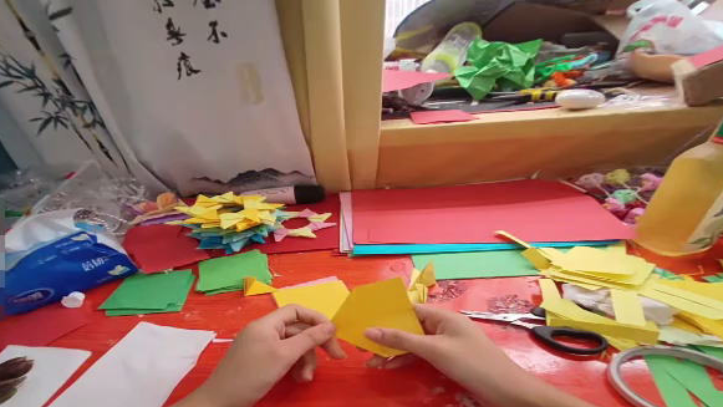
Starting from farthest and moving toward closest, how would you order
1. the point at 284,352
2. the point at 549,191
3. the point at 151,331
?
the point at 549,191
the point at 151,331
the point at 284,352

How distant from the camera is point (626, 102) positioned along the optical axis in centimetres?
62.0

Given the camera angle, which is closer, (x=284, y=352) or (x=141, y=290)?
(x=284, y=352)

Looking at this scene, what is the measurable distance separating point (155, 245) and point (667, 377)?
541 millimetres

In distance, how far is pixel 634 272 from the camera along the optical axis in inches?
14.95

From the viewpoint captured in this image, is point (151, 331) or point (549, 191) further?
point (549, 191)

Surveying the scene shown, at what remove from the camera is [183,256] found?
1.524 ft

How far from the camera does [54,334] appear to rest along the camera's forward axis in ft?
1.10

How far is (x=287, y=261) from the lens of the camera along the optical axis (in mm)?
454

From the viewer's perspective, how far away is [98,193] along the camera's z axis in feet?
1.85

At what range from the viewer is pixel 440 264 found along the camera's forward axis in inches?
17.24

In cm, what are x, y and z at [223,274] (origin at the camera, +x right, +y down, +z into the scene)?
(-15.8, 10.6, 42.9)

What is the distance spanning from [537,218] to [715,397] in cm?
29.7

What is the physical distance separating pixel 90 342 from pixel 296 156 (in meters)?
0.40

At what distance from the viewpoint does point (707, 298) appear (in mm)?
342

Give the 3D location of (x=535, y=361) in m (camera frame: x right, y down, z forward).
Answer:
(0.137, 0.163, 0.294)

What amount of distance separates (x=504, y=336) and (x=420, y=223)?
231mm

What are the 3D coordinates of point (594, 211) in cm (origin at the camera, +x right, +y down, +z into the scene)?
(29.1, 1.9, 53.1)

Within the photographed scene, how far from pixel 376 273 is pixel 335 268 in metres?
0.05

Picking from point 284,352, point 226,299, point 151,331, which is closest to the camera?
point 284,352

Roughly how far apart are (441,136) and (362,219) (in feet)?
0.60

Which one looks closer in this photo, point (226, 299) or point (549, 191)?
point (226, 299)

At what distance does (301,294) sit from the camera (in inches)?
15.12
